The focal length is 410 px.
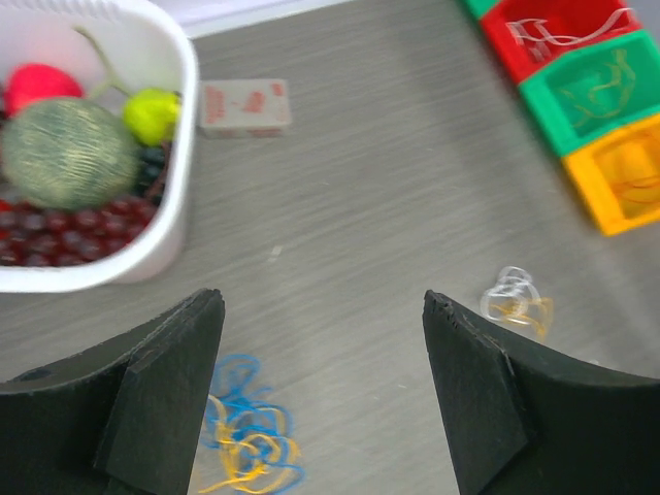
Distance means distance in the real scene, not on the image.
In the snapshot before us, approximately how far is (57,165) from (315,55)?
1.197ft

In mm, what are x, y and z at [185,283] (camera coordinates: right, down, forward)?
(-167, 38, 461)

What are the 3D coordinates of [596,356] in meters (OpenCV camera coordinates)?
(0.334, 0.134, 0.505)

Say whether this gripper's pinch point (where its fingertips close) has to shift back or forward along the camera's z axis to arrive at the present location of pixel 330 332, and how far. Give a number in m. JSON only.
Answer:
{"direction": "forward", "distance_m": 0.320}

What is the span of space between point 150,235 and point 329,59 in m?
0.385

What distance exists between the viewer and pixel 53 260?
362 millimetres

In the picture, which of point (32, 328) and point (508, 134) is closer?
point (32, 328)

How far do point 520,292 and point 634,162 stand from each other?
28.0 centimetres

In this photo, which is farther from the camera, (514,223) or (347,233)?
(514,223)

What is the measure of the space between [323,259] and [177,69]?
10.13 inches

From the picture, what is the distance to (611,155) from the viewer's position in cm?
57.6

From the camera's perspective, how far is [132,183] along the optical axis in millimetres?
415

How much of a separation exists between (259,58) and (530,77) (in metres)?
0.377

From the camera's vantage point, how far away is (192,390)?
0.378 feet

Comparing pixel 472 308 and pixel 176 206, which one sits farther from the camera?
pixel 472 308

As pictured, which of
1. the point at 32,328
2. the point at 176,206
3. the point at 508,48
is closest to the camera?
the point at 176,206

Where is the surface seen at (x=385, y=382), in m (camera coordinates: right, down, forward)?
(0.062, 0.151, 0.462)

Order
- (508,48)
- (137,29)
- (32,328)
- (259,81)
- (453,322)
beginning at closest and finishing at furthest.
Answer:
(453,322), (137,29), (32,328), (259,81), (508,48)

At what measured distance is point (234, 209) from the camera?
0.493 metres

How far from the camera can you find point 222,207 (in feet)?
1.612

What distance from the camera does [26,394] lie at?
0.173 ft

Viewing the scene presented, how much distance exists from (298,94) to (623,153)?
0.475 m

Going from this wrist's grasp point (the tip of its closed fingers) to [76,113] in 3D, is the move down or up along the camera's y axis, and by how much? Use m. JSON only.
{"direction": "up", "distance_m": 0.145}

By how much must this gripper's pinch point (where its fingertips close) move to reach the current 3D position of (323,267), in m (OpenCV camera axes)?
(-0.006, 0.003, 0.339)

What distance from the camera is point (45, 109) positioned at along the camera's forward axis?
36.7cm

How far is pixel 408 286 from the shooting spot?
49.7 centimetres

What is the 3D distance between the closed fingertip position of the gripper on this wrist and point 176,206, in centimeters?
23.2
